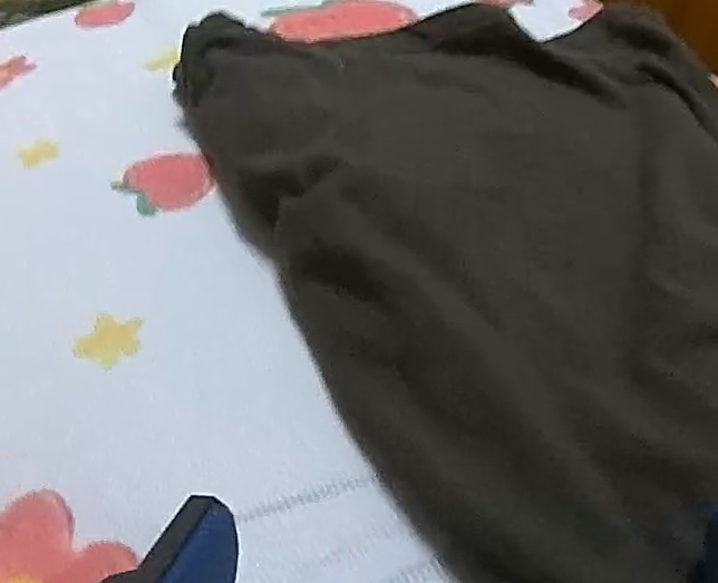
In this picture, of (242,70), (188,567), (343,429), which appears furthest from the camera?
(242,70)

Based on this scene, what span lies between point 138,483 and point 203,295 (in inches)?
2.36

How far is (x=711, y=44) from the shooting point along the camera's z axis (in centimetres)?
119.6

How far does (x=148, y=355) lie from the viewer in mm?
175

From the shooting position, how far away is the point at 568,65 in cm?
26.4

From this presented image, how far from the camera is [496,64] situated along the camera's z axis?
27.2 centimetres

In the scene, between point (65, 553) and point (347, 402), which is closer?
point (65, 553)

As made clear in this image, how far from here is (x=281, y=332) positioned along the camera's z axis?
0.598 feet

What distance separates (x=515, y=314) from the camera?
0.17 metres

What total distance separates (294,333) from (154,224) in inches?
2.58

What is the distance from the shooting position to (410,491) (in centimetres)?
14.8

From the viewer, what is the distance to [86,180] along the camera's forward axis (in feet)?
0.75

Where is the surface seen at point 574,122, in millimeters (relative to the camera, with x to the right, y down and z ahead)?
(79, -64, 243)

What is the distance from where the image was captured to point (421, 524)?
14.4cm

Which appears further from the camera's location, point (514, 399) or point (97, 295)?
point (97, 295)

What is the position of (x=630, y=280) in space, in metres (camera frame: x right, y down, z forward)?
(0.076, -0.004, 0.184)

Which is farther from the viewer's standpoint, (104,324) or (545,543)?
(104,324)

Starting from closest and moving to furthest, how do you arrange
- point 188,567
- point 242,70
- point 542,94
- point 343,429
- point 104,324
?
point 188,567, point 343,429, point 104,324, point 242,70, point 542,94

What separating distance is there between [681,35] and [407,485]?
1.41m

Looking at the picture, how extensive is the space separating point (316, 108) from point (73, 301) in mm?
93

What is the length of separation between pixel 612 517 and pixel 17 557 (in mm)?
129

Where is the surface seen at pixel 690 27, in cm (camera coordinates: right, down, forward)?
(66.1, -56.0, 123.0)
